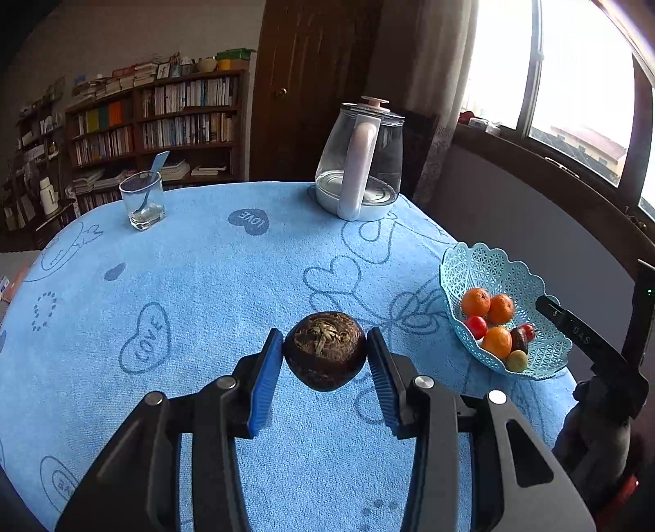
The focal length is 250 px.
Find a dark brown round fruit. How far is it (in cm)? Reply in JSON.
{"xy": [324, 350], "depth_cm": 11.0}
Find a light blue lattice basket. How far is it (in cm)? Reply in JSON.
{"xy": [465, 268], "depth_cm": 31.0}
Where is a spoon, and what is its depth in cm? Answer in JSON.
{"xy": [160, 159], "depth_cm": 26.2}
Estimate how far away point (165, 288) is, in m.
0.240
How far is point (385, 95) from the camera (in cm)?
118.5
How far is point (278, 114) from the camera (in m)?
1.584
